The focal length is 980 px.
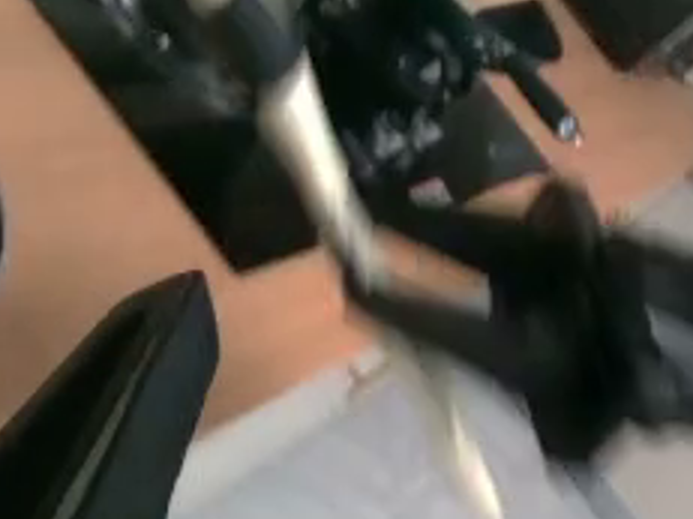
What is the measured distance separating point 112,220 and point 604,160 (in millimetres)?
922

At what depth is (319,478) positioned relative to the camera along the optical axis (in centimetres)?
188.3

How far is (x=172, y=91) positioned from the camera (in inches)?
35.58

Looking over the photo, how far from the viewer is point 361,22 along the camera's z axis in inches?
38.70

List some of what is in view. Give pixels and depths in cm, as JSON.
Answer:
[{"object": "black hob", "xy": [205, 151], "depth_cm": 88.5}]

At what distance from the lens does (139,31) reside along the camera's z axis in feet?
2.95

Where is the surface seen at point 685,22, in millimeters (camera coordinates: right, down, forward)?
(604, -423, 1716)

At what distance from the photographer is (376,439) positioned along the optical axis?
2.05 metres

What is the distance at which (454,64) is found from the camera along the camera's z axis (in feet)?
3.36

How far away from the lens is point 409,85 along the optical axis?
3.171 feet

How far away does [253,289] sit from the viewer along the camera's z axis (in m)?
0.81

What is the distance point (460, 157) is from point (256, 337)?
0.43 meters

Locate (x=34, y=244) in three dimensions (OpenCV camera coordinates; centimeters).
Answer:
(-19.6, -0.8, 67.7)

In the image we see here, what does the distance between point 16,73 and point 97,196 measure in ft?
0.37
